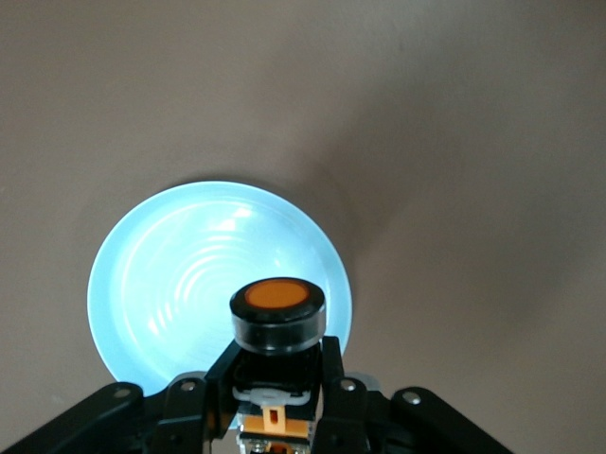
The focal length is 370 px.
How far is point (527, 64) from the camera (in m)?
0.25
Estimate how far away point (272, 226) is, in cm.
25.9
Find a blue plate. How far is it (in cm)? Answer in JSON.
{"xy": [161, 285], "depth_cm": 26.6}
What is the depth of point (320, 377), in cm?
13.6
